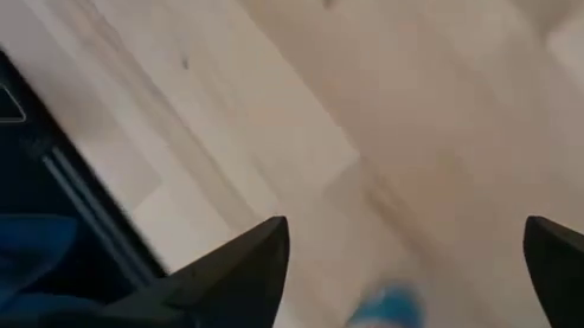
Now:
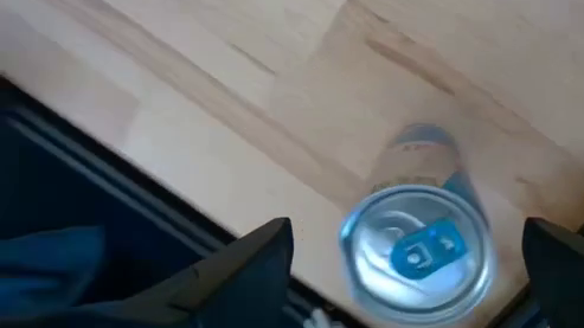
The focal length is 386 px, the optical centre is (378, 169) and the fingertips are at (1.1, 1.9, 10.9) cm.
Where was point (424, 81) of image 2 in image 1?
[405, 244]
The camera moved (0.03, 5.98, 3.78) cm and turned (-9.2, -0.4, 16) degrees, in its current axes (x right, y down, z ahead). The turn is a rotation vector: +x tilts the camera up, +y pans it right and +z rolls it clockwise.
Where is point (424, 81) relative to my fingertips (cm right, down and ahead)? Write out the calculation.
In image 1: (405, 244)
Lens distortion: small
With the camera's turn undone = (405, 244) rotated by (9.2, 0.4, -16) degrees = (418, 171)
Disparity in y = 171 - 81 = 90 px
Pixels from centre = 171 - 169 = 2 px
Depth = (focal length * move down - pixels from centre * move ahead) / disparity = (386 * 5.98 - 2 * 3.78) / 90 = (2308.28 - 7.56) / 90 = 2300.72 / 90 = 25.6 cm
Right of the camera = (x - centre x) * depth / focal length = (424 - 378) * 25.6 / 386 = 3.1 cm
Down from the camera = (y - centre y) * depth / focal length = (81 - 169) * 25.6 / 386 = -5.8 cm
From the fingertips = (right, down, depth) - fingertips = (3.1, -5.8, 25.6) - (1.1, 1.9, 10.9) = (2.0, -7.7, 14.7) cm
Between the fingers? no
